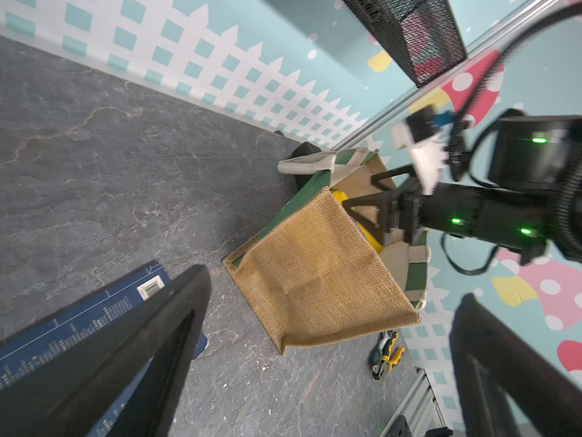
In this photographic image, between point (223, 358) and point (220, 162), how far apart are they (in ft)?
1.09

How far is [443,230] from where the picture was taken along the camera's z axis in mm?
311

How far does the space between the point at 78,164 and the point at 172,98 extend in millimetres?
228

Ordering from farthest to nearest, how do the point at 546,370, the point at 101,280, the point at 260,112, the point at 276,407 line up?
the point at 260,112, the point at 276,407, the point at 101,280, the point at 546,370

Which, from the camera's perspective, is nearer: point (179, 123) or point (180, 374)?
point (180, 374)

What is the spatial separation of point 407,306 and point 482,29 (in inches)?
27.47

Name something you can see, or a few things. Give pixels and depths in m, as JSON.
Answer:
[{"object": "navy book", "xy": [59, 341], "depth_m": 0.231}, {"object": "bag", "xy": [316, 273], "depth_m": 0.320}]

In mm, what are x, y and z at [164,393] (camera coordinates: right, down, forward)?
(-38, 49, 72)

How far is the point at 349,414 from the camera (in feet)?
1.59

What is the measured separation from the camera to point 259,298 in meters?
0.40

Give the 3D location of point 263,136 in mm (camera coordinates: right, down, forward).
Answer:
(-75, -206, 645)

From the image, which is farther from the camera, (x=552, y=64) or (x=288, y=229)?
(x=552, y=64)

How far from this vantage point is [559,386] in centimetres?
6.1

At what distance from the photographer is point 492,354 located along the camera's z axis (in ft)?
0.25

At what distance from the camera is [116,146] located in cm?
34.9

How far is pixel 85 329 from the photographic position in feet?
0.82

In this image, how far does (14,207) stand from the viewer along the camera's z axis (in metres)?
0.24

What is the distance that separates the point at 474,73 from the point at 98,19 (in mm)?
837
